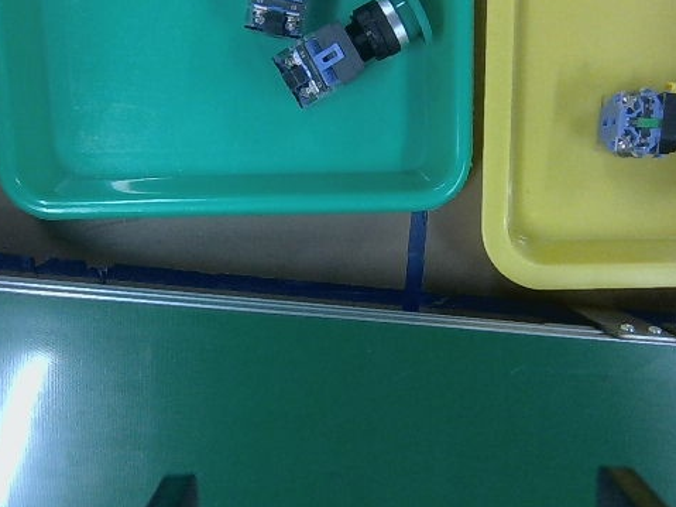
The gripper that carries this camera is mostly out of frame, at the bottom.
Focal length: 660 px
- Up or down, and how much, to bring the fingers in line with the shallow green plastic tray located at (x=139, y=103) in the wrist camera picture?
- 11.4cm up in the wrist view.
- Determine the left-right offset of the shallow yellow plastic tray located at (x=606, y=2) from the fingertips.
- Roughly 13.4cm right for the shallow yellow plastic tray located at (x=606, y=2).
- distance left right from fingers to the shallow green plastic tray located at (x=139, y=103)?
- Maybe 12.5cm left.
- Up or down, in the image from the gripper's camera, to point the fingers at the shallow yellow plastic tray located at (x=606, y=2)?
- Shift up, then it points at the shallow yellow plastic tray located at (x=606, y=2).
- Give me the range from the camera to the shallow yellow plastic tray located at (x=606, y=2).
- Its depth is about 36.6cm.
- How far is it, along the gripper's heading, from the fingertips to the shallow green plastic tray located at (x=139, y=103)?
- 21.4cm ahead.
